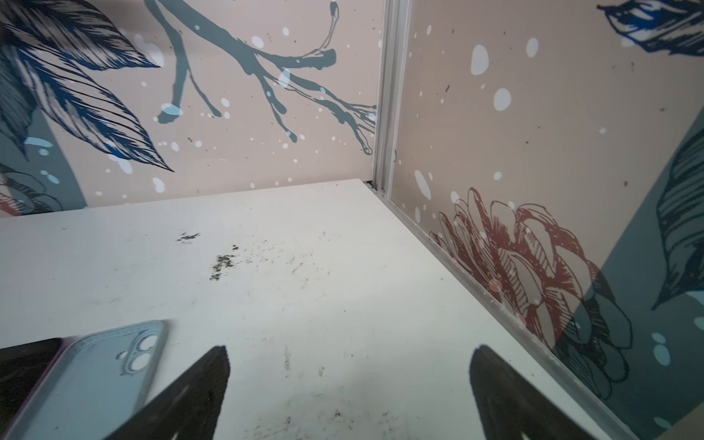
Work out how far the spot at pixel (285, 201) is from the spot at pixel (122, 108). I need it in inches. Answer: Best guess: 11.6 in.
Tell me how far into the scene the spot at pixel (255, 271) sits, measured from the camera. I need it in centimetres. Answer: Close to 31.4 cm.
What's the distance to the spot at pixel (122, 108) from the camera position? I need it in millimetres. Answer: Roughly 405 mm.
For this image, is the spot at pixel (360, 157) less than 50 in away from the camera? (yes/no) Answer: yes
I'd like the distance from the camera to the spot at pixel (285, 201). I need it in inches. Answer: 18.8 in.
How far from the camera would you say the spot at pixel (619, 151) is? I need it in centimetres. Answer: It's about 20.1 cm away.
